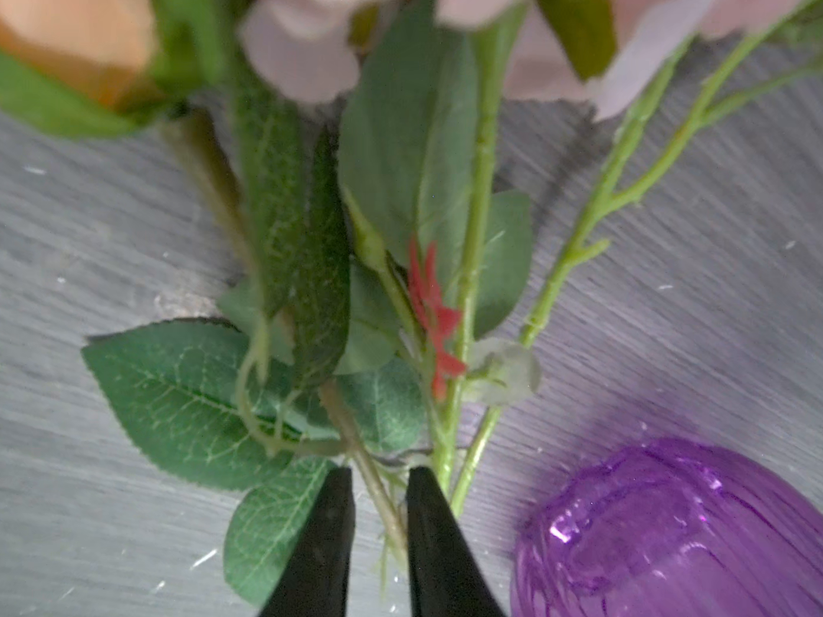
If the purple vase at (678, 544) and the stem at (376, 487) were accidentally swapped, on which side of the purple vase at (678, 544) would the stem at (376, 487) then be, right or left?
right

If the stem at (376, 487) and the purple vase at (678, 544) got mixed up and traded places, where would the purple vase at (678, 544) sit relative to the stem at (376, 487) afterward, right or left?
left

